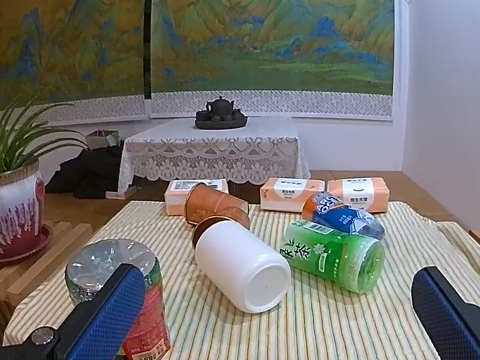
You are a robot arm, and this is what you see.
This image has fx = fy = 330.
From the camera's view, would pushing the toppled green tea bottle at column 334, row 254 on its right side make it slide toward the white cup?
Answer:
yes
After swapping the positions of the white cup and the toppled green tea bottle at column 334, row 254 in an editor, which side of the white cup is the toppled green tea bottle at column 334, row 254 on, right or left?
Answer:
left
